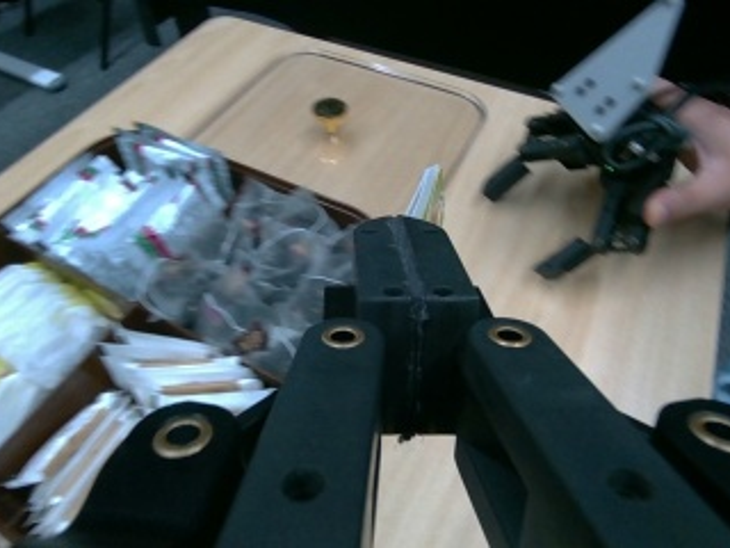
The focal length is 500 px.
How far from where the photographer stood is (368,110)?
509mm

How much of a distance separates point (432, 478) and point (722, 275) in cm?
28.1

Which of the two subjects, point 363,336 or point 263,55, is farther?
point 263,55

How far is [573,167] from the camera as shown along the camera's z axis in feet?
1.272

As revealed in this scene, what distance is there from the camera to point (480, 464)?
0.081m

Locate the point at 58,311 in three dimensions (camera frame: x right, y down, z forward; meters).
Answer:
(-0.203, 0.025, 0.322)

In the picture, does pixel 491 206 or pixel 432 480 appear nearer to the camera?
pixel 432 480

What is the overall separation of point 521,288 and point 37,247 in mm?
346

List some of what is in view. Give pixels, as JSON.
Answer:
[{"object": "thin white-and-green paper sachet", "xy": [430, 192]}]

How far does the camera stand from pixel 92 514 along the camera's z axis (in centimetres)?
5.0

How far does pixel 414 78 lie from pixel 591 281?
0.298 meters

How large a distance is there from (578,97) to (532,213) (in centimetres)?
12.1

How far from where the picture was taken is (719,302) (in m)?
0.369

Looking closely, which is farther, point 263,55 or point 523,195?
point 263,55

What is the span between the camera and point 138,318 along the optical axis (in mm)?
301

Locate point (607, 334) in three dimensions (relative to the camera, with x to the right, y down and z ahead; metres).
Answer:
(0.173, 0.043, 0.353)

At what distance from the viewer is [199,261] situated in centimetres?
31.8

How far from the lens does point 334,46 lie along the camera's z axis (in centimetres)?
58.2
